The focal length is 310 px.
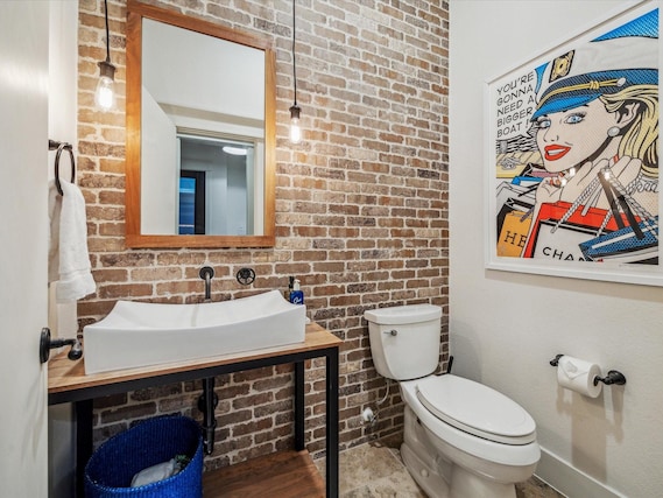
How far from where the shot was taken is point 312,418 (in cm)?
179

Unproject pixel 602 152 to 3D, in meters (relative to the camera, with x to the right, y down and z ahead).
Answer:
(1.20, -0.43, 1.42)

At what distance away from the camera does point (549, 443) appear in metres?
1.65

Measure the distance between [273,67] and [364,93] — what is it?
57 cm

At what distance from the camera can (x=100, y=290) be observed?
134 centimetres

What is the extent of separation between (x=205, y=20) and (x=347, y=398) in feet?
7.10

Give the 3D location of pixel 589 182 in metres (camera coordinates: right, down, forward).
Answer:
(1.18, -0.31, 1.47)

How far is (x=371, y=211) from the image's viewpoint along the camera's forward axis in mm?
1948

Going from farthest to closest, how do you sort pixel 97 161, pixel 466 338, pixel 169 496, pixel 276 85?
1. pixel 466 338
2. pixel 276 85
3. pixel 97 161
4. pixel 169 496

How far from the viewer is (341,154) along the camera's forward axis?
6.08 feet

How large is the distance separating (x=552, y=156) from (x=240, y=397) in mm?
2002

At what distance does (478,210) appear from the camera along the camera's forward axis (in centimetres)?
203

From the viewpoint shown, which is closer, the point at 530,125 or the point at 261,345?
the point at 261,345

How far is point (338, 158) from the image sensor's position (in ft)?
6.05

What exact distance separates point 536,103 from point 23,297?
2.19m

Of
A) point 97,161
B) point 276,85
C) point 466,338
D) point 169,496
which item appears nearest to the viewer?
point 169,496

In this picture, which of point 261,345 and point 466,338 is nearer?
point 261,345

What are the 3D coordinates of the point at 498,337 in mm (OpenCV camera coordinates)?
(999, 532, 1910)

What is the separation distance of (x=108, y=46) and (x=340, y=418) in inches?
86.3

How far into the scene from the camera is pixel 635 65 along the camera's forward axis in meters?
1.32

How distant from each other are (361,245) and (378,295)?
335 mm

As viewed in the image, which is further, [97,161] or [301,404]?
[301,404]

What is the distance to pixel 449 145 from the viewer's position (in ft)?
7.31
